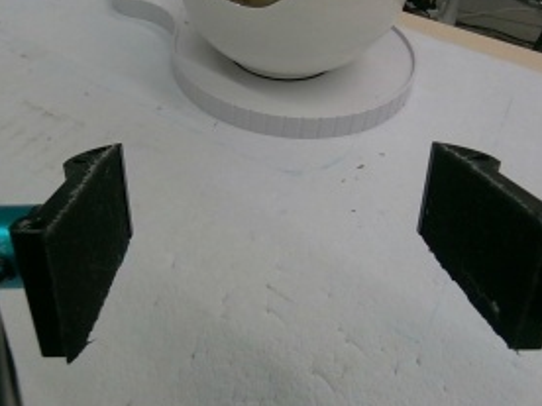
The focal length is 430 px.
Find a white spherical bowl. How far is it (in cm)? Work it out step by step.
Position in the image: (291, 40)
Endpoints: (192, 24), (395, 16)
Apparent size = √((395 − 192)² + (24 − 16)²) = 203 px
Real size ≈ 11.2 cm
Depth = focal length × real size / apparent size = 430 × 11.2 / 203 = 23.7 cm
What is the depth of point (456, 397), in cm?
15.6
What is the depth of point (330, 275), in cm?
18.9
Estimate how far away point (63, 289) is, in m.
0.078
